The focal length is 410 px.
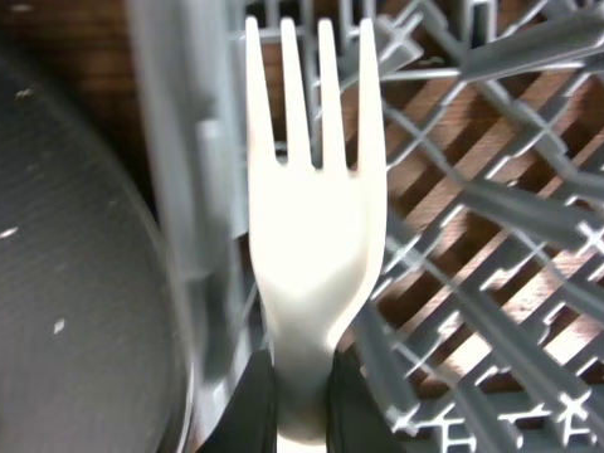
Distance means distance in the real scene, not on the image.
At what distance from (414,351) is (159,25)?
0.588ft

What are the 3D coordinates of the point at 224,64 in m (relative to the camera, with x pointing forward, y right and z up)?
(0.134, -0.025, 0.053)

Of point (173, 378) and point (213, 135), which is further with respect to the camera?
point (173, 378)

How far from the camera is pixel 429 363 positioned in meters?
0.220

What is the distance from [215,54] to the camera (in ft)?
0.421

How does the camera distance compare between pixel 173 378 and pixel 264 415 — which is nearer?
pixel 264 415

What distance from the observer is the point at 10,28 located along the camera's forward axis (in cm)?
17.7

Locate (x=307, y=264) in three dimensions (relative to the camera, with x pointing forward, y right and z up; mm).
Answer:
(82, 1, -8)

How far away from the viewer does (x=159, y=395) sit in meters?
0.222

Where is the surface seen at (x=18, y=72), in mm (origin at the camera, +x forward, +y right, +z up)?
(175, -123, 67)

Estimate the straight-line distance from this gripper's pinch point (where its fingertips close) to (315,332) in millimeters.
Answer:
17

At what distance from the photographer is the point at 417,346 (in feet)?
0.666

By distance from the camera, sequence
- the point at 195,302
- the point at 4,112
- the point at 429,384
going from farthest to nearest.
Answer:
the point at 429,384 > the point at 4,112 > the point at 195,302

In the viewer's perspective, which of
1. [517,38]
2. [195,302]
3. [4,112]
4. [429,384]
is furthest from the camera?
[429,384]

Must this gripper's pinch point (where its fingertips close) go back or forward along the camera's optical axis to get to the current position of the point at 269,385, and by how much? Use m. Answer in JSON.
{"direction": "back", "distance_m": 0.020}

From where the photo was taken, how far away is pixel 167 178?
9.6 centimetres

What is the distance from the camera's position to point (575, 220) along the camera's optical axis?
11.1 cm

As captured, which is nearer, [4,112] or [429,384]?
[4,112]

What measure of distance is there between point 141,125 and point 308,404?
0.154 meters

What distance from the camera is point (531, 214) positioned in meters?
0.132

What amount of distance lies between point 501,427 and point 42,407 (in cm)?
23.5

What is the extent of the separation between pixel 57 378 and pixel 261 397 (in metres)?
0.199

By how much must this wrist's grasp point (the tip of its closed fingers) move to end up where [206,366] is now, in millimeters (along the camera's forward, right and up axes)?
(16, -26, -4)

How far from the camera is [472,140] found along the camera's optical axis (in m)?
0.193

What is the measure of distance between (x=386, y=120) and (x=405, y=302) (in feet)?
0.311

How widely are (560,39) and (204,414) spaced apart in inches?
5.58

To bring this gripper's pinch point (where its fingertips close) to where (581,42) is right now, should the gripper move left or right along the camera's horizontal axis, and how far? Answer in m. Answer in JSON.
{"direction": "right", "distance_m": 0.071}
